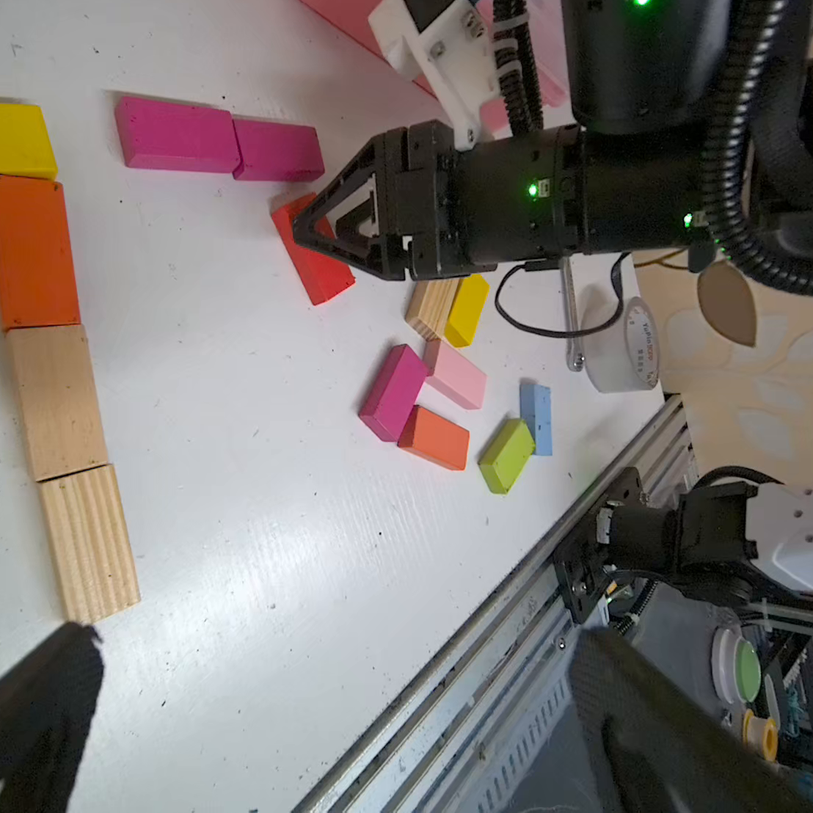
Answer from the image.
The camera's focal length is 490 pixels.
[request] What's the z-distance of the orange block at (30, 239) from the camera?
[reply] Around 8.2 inches.
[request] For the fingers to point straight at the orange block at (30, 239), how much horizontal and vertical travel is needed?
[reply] Needs 5.1 inches left and 1.6 inches up to point at the orange block at (30, 239).
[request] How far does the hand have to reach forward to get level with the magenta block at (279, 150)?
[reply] 10.1 inches from the fingertips.
